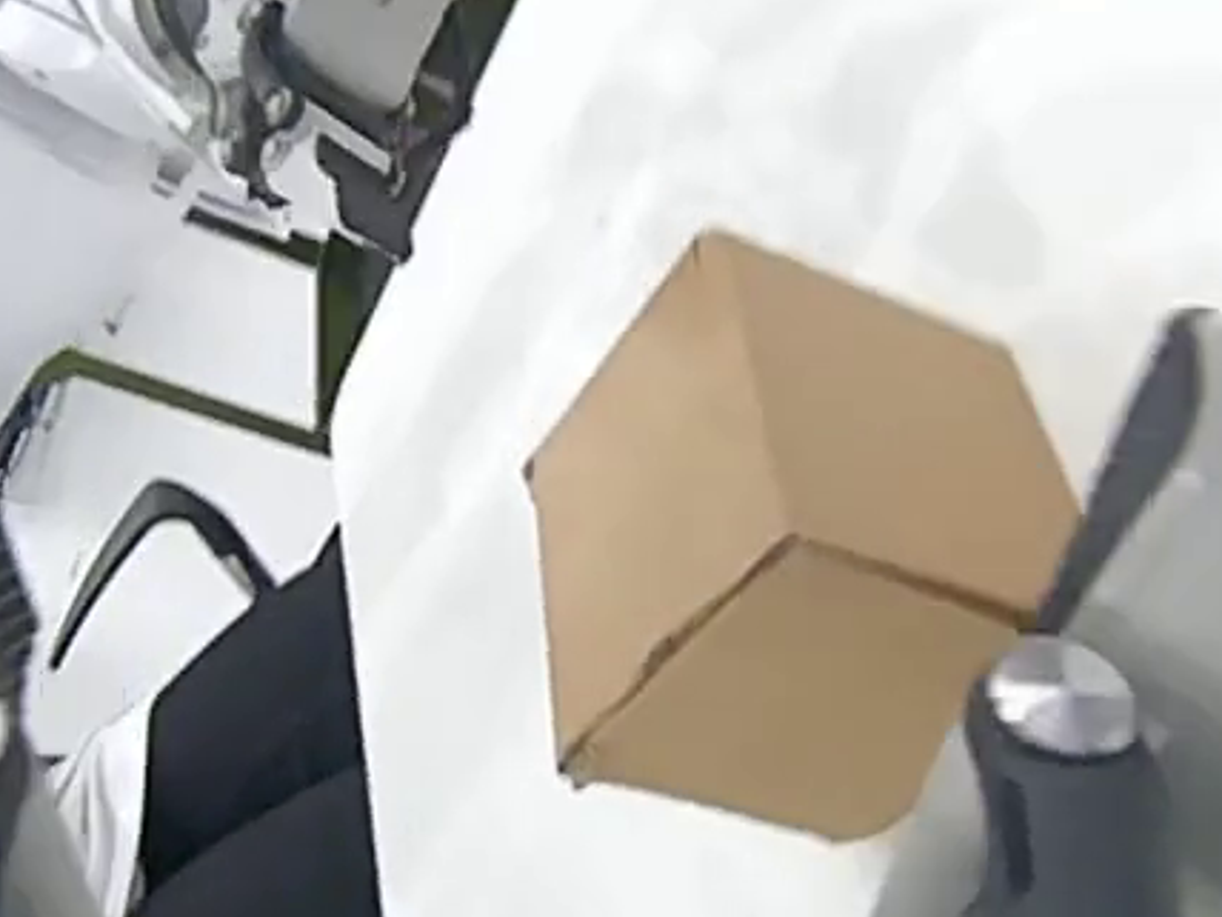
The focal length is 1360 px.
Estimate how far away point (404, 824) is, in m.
0.53
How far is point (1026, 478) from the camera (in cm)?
26.7
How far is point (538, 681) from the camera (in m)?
0.47
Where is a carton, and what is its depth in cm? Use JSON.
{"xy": [798, 549], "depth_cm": 22.3}
